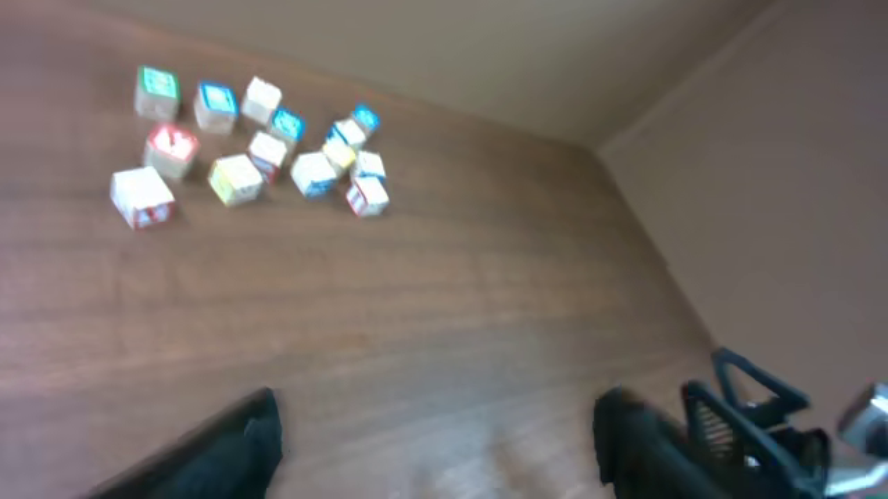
Looking at the image, how far left or right of the fingertips is the whitish letter cube located at (140, 193)? Measure in inches. Positive means right.
=> -9.1
Is the whitish letter cube located at (140, 193) still farther away than 6 inches along the line the tool tip is pointing?
=> Yes.
